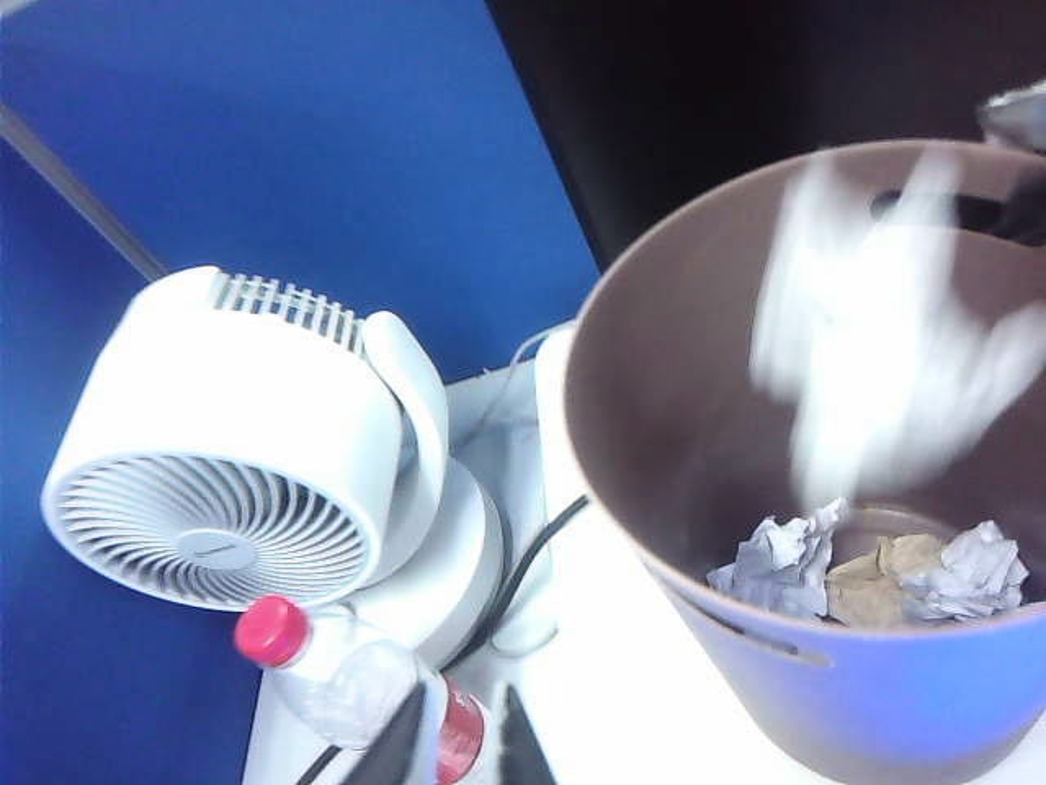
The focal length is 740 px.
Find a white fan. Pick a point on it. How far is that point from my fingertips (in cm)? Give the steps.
Where the fingertips would meet: pixel (464, 692), depth ≈ 9.5 cm
White fan: pixel (247, 460), depth ≈ 40.5 cm
Ahead = object depth − fingertip depth = 40.5 − 9.5 = 31.0 cm
Right of the fingertips ≈ -14.8 cm
Down from the fingertips ≈ -0.2 cm
Straight-line distance = √(ahead² + right² + down²) = √(31.0² + (-14.8)² + (-0.2)²) = 34.4 cm
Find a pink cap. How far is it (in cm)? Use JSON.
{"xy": [272, 632], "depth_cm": 36.9}
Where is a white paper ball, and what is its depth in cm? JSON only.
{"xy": [783, 565], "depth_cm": 40.1}
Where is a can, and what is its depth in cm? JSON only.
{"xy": [654, 411], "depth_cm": 35.3}
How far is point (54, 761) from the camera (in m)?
0.451
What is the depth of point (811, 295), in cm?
35.0
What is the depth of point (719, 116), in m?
0.384
